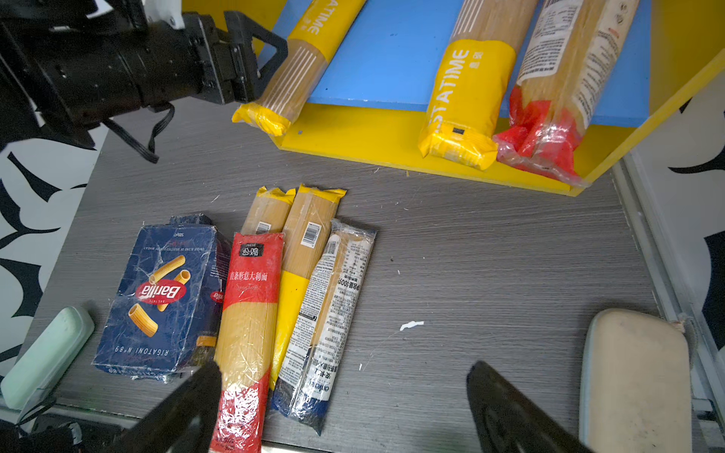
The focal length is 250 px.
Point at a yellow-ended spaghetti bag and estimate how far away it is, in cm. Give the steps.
Pixel: (492, 24)
Endpoints: (439, 67), (506, 85)
Size in the image = sqrt((506 - 439)^2 + (85 - 67)^2) = 69 px
Real size ≈ 6.8 cm
Distance from the camera = focal length * real size / size in the image = 250 * 6.8 / 69 = 24.6 cm
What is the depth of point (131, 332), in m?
0.37
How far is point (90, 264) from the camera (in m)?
0.57
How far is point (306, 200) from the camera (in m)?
0.44
